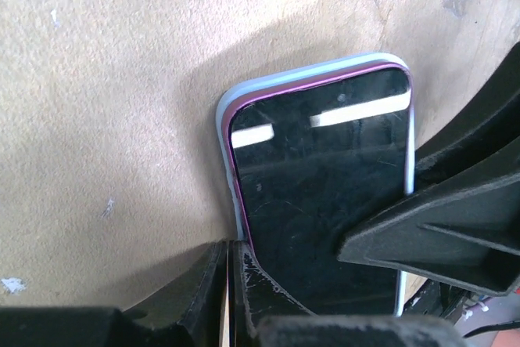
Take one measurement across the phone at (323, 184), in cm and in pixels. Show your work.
Actual size ≈ 7.9 cm
Edge pixels: (229, 184), (413, 184)
Size in pixels = 413 - 229 = 184 px
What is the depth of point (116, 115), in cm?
10.8
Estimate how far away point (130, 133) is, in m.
0.112
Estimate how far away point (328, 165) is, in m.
0.130
